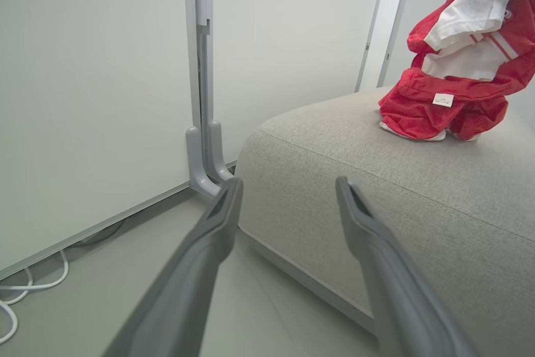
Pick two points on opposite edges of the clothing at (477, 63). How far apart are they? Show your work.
Actual size: about 18.2 cm
Edge pixels: (409, 33), (526, 85)
Apparent size = sqrt((526 - 409)^2 + (85 - 33)^2) = 128 px
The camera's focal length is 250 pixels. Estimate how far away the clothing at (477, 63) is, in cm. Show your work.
Distance from the camera = focal length * actual size / apparent size = 250 * 18.2 / 128 = 35.5 cm
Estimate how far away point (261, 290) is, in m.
0.542
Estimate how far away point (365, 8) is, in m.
1.194
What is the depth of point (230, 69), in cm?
70.8
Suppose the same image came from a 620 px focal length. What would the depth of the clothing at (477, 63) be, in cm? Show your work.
Distance from the camera = focal length * actual size / apparent size = 620 * 18.2 / 128 = 88.2 cm
